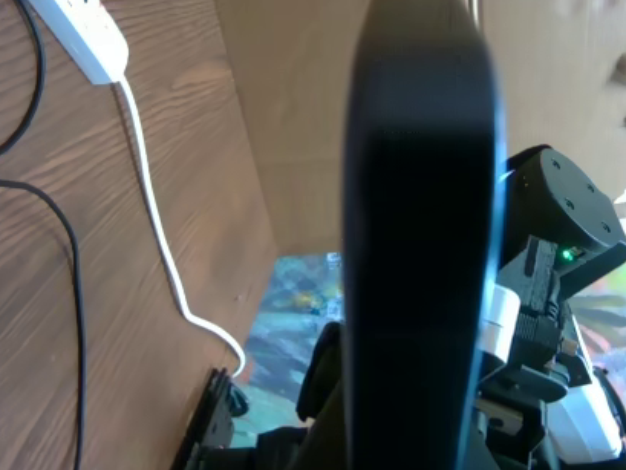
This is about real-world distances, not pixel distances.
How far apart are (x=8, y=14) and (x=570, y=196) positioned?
1.448 ft

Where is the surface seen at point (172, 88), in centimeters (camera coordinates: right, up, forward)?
(-18.4, 19.5, 68.0)

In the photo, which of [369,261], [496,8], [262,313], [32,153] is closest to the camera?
[369,261]

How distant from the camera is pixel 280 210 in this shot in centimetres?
102.4

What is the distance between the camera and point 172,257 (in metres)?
0.639

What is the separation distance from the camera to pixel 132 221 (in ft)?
1.849

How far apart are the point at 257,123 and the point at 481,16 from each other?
0.438 meters

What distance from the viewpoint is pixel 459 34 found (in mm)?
54

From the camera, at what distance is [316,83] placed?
88.9cm

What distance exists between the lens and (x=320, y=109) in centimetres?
91.2

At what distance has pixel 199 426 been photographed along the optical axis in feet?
2.134

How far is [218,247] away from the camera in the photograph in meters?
0.777

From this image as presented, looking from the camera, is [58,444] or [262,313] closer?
[58,444]

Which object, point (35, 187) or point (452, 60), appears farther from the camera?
point (35, 187)

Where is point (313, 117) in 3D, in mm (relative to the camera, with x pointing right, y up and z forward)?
(2, 217, 920)

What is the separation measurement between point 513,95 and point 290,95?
1.328ft

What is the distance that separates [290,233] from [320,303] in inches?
7.82

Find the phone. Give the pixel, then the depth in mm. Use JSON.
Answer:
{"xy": [418, 176], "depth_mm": 45}
